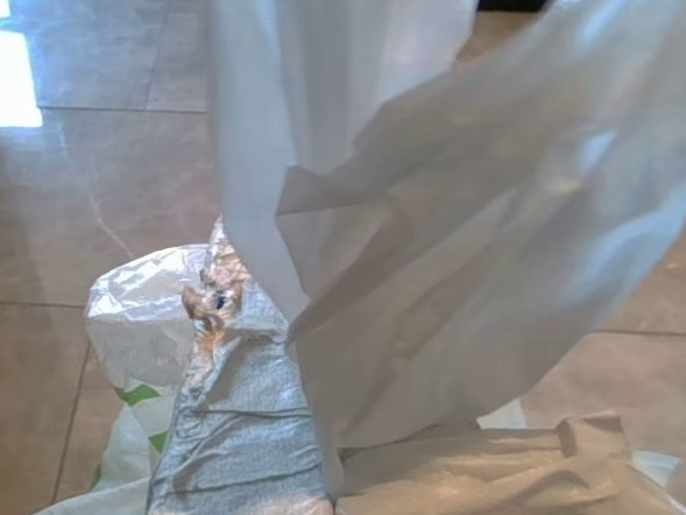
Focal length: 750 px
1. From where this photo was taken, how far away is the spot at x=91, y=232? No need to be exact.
approximately 102 cm
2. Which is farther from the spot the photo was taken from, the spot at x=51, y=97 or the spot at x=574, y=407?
the spot at x=51, y=97
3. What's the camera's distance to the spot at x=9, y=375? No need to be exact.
approximately 85 cm
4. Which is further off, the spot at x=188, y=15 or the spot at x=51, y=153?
the spot at x=188, y=15
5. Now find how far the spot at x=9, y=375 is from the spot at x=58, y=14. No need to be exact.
approximately 85 cm
